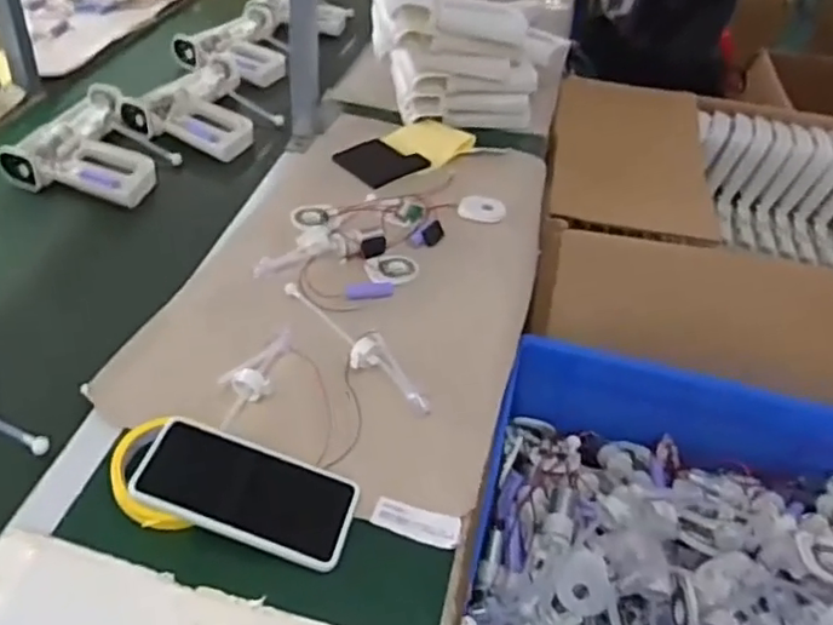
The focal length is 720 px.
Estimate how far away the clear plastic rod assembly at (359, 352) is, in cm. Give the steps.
Edges: (285, 284), (429, 411)
Physical span across the line of sight ~ 18.6 cm
Span in the image = sqrt((429 - 285)**2 + (411 - 284)**2) = 192 px
Depth = focal length * physical span / span in the image = 720 * 18.6 / 192 = 69.8 cm
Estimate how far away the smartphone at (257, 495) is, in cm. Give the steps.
Edges: (142, 454), (348, 533)
Physical span across the line of sight ~ 17.2 cm
Span in the image = sqrt((348 - 142)**2 + (533 - 454)**2) = 221 px
Depth = focal length * physical span / span in the image = 720 * 17.2 / 221 = 56.0 cm
